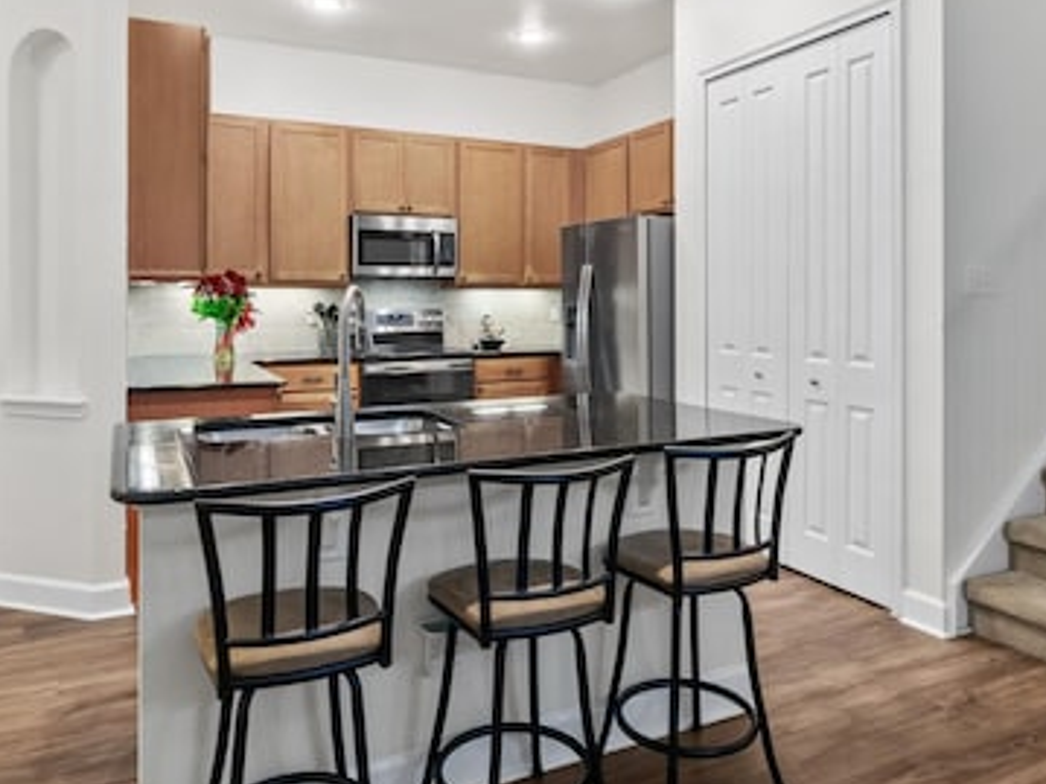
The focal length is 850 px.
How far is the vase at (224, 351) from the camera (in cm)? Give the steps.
Edge pixels: (225, 326), (223, 384)
Real size ≈ 27.0 cm
Size in pixels = √((225 - 223)² + (384 - 326)²) = 58 px
Distance = focal length × real size / size in pixels = 850 × 27.0 / 58 = 395.7 cm
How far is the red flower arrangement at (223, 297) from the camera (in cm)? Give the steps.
Edge pixels: (190, 306), (255, 306)
Real size ≈ 30.9 cm
Size in pixels = 255 - 190 = 65 px
Distance = focal length × real size / size in pixels = 850 × 30.9 / 65 = 404.1 cm
